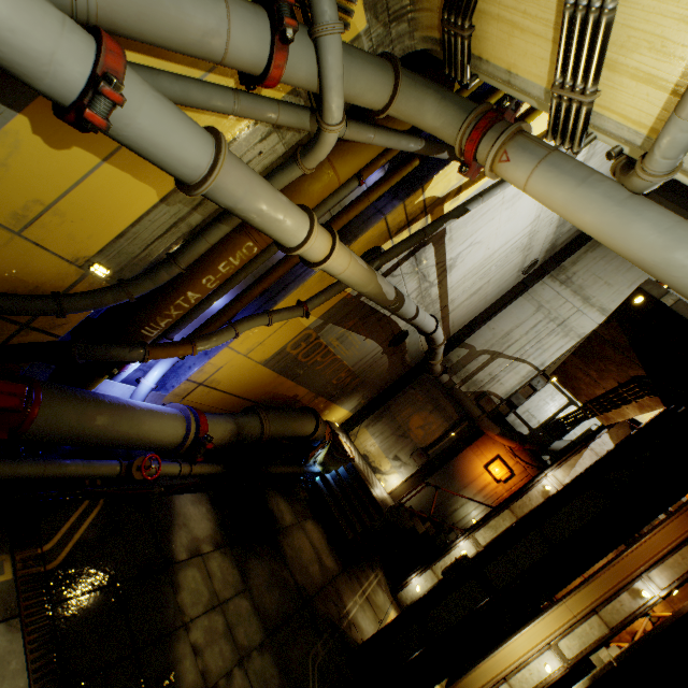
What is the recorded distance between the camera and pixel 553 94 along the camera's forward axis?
3.34m

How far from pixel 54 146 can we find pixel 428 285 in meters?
8.61

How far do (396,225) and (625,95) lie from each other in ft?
14.4

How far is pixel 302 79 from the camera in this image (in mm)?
3400

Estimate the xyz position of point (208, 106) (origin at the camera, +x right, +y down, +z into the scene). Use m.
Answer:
(-1.34, -2.34, 3.40)

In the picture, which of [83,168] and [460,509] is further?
[460,509]

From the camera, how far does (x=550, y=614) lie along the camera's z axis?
9.32 metres

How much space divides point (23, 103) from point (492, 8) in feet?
14.6

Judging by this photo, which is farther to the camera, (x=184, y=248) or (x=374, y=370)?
(x=374, y=370)

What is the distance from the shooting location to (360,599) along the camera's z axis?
8781mm

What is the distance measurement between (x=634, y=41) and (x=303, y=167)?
3233mm

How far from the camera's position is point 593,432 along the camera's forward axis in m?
10.4

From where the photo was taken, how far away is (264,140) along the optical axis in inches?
171

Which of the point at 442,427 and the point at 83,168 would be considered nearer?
the point at 83,168

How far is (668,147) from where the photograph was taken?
107 inches

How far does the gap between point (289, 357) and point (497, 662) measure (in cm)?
999

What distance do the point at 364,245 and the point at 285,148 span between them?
2.81m

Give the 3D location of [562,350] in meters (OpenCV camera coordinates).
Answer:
(8.77, 0.28, 13.80)

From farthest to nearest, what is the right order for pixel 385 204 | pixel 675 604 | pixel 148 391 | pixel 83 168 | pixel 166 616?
pixel 675 604
pixel 385 204
pixel 148 391
pixel 166 616
pixel 83 168

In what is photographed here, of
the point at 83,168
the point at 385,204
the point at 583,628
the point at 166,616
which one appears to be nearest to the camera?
the point at 83,168

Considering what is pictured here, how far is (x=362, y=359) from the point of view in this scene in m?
11.4

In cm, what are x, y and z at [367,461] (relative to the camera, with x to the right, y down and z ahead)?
(98, 501, 1464)

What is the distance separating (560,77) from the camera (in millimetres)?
3189
